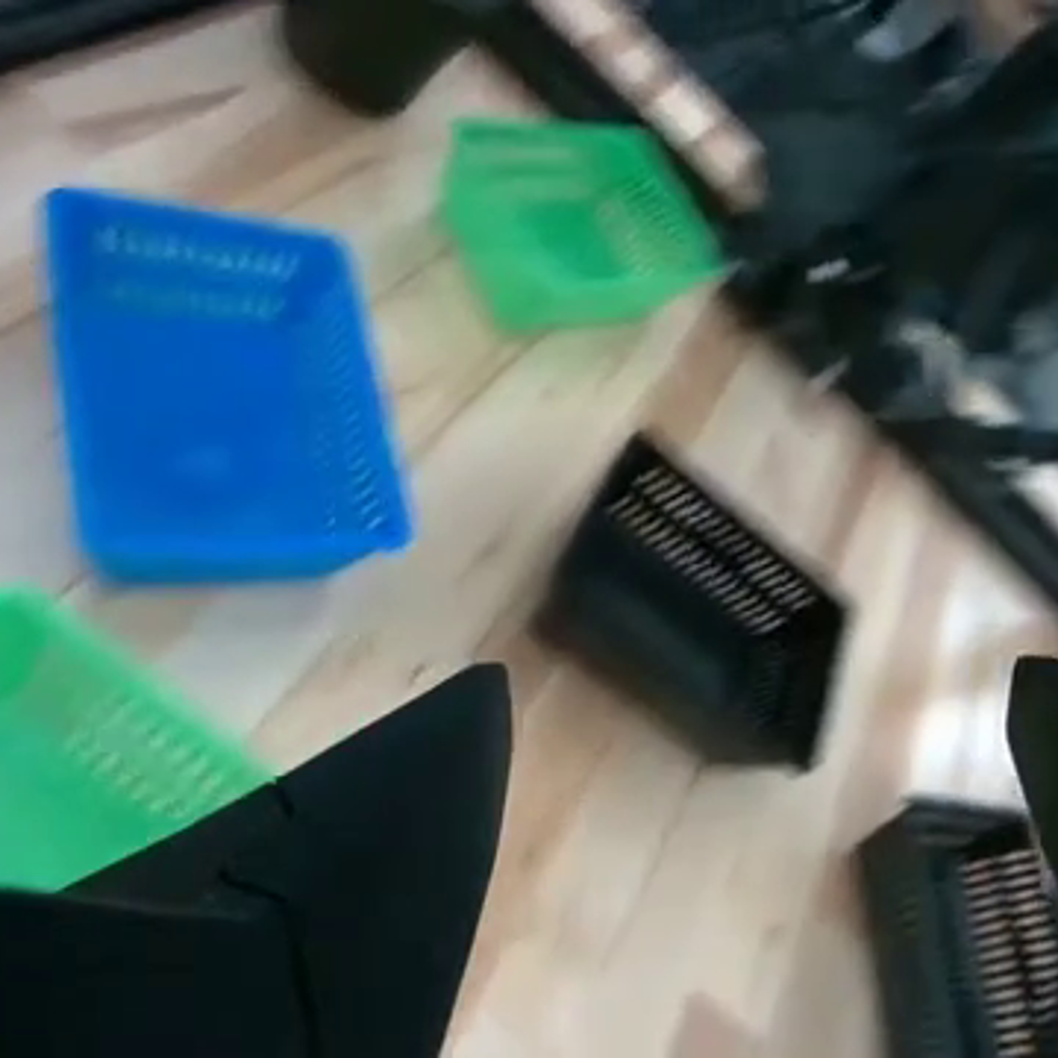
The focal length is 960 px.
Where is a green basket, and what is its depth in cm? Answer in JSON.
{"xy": [568, 210], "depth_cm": 63.7}
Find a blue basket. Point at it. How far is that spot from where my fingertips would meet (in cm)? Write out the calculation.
Where the fingertips would meet: pixel (761, 705), depth: about 11.0 cm
Blue basket: pixel (236, 471), depth: about 40.6 cm
Forward = object depth - fingertip depth = 40.6 - 11.0 = 29.6 cm
Right of the fingertips: about -19.7 cm
Down from the fingertips: about -4.8 cm
Distance = sqrt(forward^2 + right^2 + down^2) = sqrt(29.6^2 + (-19.7)^2 + (-4.8)^2) = 35.9 cm
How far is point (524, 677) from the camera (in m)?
0.450
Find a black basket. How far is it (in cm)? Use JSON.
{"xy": [686, 612], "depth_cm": 52.8}
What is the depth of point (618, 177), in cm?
63.2
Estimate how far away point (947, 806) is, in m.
0.509
